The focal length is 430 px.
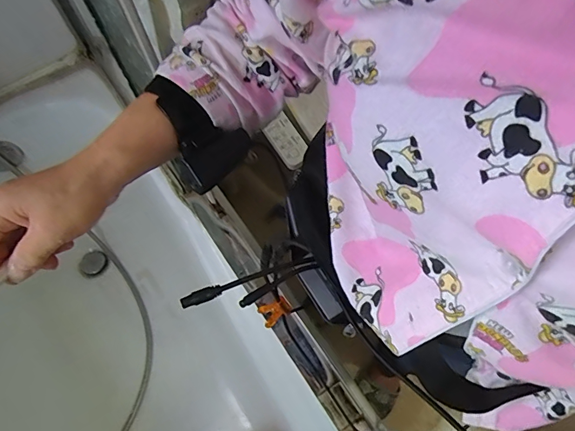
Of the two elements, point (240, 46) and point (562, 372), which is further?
point (240, 46)

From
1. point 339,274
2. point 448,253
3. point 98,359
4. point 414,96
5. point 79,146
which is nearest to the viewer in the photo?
point 414,96

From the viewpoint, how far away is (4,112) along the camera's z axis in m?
1.000

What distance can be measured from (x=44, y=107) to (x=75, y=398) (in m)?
0.703

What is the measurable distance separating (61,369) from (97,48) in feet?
2.615

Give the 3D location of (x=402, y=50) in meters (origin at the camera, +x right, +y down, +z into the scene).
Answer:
(0.054, -0.078, 0.203)

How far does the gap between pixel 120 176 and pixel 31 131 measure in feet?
2.988

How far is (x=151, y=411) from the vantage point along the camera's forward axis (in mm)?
1069

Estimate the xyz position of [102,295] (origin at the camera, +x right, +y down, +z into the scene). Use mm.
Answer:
(-474, 205, 1095)

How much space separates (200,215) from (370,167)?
0.683m

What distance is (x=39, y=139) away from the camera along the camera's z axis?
3.650 feet

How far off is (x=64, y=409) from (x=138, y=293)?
319 mm

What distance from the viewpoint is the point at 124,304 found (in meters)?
1.135

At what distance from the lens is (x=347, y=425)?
2.296 ft

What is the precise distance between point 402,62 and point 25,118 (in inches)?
43.27

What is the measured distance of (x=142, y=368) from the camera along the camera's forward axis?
1.111 metres

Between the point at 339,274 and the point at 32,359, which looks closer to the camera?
the point at 339,274

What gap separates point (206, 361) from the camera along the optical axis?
118.0 centimetres

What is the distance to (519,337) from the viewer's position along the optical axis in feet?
0.866

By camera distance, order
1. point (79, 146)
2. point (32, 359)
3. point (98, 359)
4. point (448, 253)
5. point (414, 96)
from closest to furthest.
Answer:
1. point (414, 96)
2. point (448, 253)
3. point (32, 359)
4. point (98, 359)
5. point (79, 146)

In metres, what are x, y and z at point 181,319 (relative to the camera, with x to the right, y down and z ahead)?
(-0.299, 0.293, 1.204)

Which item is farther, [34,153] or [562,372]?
[34,153]

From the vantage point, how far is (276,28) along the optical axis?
338 millimetres
